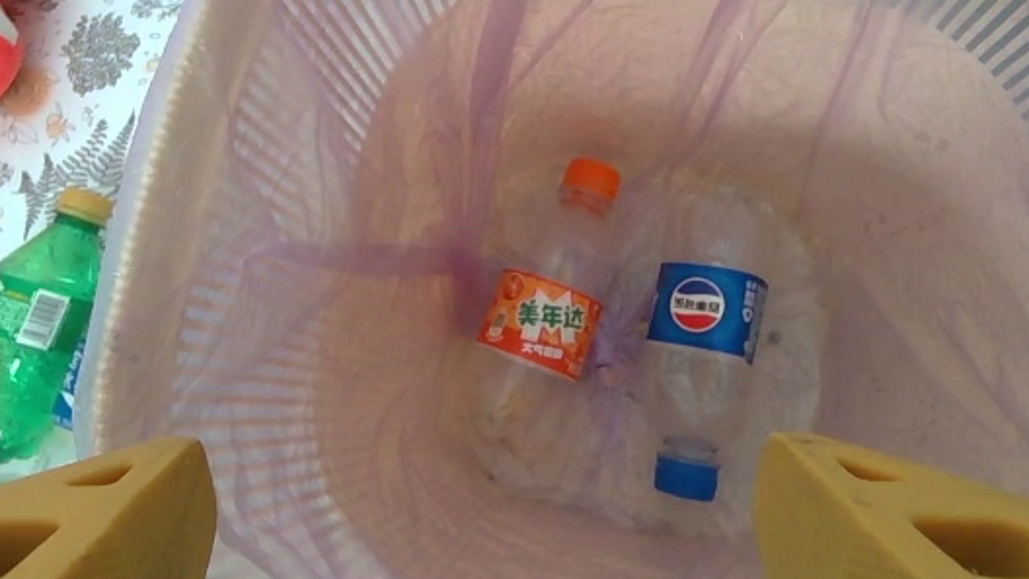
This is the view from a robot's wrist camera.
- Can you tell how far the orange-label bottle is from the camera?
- 381 millimetres
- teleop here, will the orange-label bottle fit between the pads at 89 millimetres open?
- Yes
